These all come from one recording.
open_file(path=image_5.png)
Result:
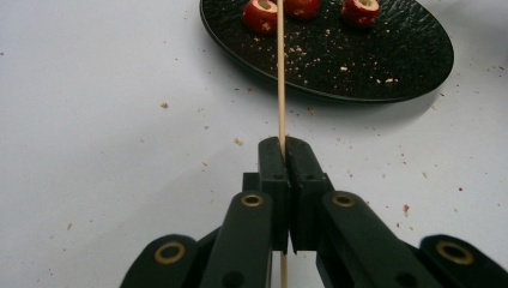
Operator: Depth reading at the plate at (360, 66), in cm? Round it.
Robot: 20
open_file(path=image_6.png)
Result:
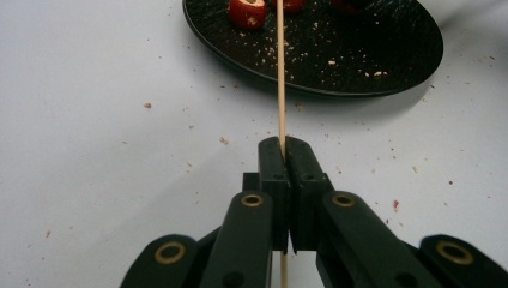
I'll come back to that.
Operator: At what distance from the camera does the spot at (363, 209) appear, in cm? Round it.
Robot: 7
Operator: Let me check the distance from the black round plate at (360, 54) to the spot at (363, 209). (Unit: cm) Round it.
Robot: 17
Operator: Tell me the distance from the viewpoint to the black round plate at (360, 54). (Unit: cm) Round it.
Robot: 20
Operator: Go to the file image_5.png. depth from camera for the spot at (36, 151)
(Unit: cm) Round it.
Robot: 14
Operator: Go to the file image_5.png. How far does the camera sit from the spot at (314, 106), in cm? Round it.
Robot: 18
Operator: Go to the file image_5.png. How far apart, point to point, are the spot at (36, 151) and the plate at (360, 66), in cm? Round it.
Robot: 22
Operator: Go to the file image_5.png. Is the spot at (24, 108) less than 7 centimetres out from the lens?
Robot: no
